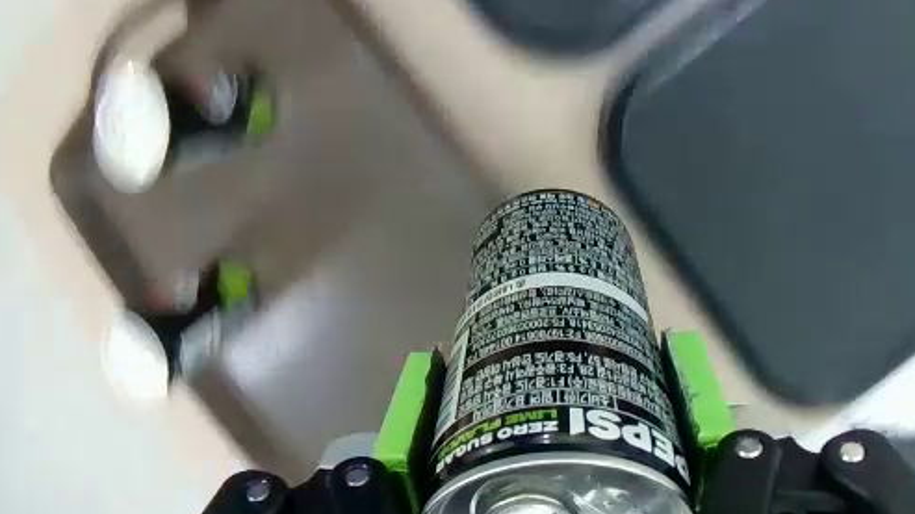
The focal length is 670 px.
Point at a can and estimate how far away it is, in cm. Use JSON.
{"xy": [559, 470], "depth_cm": 9.5}
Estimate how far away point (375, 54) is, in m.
0.398
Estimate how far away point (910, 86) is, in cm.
36.4
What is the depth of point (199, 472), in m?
0.484
